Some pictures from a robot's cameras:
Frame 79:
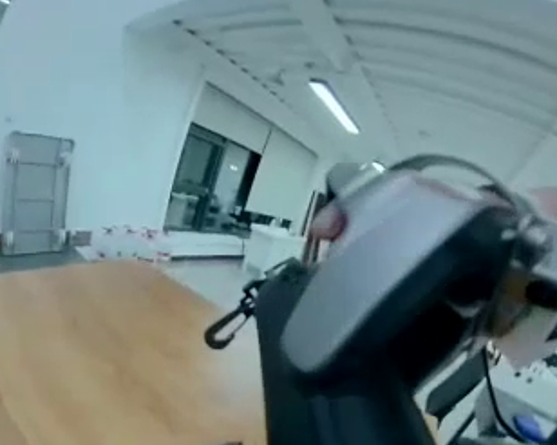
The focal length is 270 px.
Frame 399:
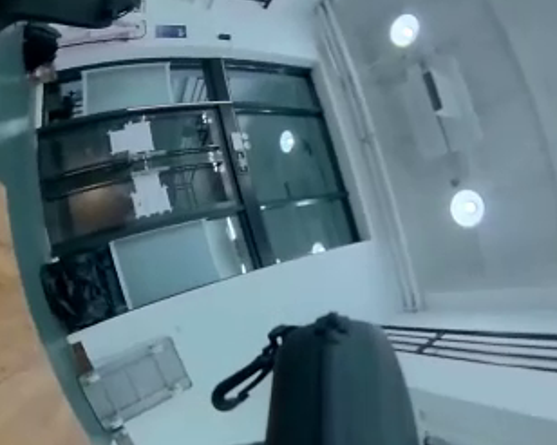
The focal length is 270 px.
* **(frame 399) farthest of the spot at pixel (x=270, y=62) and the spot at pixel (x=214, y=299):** The spot at pixel (x=270, y=62)
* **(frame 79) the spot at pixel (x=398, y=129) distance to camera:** 324cm
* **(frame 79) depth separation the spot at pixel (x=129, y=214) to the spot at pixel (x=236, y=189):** 152cm
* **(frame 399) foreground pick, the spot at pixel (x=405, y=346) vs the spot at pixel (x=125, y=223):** The spot at pixel (x=405, y=346)
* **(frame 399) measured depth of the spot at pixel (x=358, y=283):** 381cm
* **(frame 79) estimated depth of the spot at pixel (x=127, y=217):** 307cm
